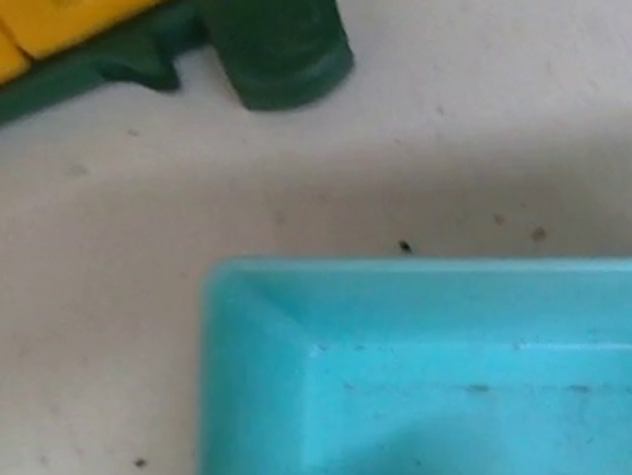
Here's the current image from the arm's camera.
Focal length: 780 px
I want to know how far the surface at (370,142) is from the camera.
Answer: 0.238 m.
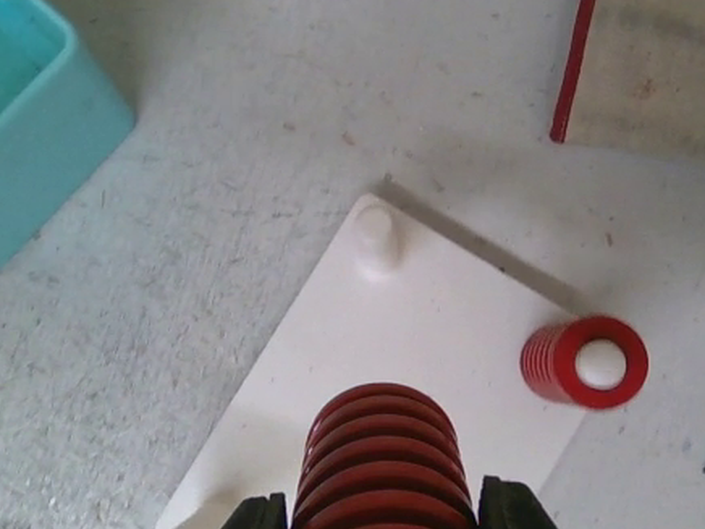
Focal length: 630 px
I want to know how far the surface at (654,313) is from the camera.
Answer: 0.254 m.
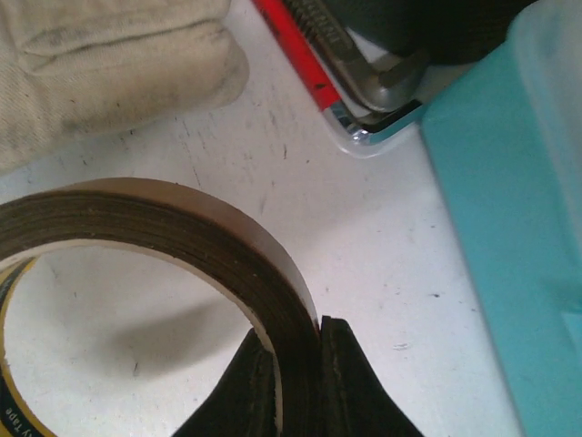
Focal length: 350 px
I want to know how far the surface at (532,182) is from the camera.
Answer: 0.143 m.
